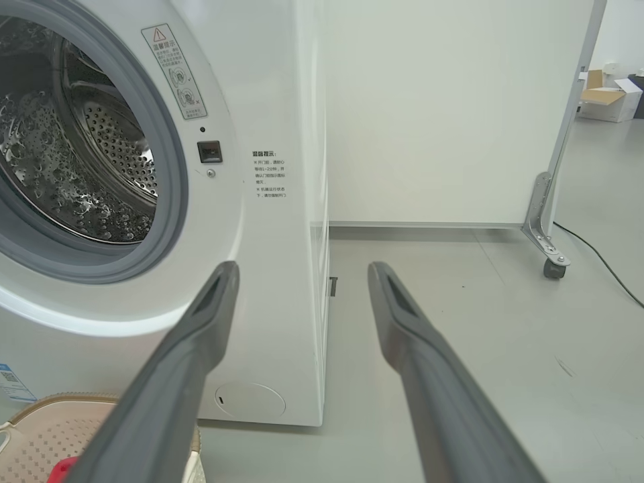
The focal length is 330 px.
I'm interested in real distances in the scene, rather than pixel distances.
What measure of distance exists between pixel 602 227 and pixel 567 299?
1.474 ft

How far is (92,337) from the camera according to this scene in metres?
0.42

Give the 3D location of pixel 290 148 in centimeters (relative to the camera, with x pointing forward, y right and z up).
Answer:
(28.1, -2.8, 8.0)

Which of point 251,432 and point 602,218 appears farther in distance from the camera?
point 602,218

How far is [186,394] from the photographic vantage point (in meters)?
0.06

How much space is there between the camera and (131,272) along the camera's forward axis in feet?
1.23

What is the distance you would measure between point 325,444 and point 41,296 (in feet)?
1.53

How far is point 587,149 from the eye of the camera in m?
1.80

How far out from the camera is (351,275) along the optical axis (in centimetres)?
89.3

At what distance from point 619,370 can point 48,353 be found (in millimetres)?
969

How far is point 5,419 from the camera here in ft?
1.72

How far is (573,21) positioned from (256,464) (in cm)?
104.5

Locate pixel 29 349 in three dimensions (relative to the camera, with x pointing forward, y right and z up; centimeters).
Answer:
(44.1, -43.6, -16.2)

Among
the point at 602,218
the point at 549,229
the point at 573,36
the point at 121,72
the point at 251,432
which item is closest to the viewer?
the point at 121,72

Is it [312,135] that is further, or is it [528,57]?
[528,57]

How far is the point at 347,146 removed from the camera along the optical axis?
889 mm

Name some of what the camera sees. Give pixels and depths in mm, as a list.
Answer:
- white partition (438, 114): 833 mm
- cardboard box (602, 101): 2369 mm

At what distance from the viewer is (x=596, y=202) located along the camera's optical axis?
1.24 meters
